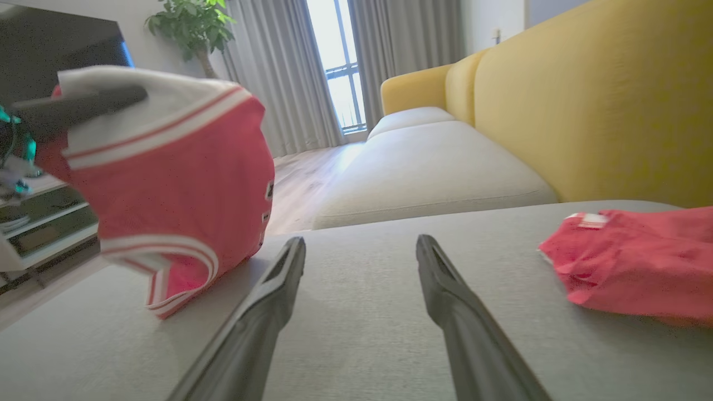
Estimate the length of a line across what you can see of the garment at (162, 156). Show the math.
Physical size ≈ 16.5 cm
Edges: (92, 208), (251, 93)
Size in pixels = sqrt((251 - 92)^2 + (208 - 93)^2) = 196 px
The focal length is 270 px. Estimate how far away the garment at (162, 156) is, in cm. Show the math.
Depth = focal length * physical size / size in pixels = 270 * 16.5 / 196 = 22.7 cm
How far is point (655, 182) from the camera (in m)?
0.456
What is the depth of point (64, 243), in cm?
158.5
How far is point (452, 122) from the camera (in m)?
1.404
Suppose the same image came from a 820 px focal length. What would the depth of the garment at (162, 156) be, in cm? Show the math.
Depth = focal length * physical size / size in pixels = 820 * 16.5 / 196 = 69.0 cm
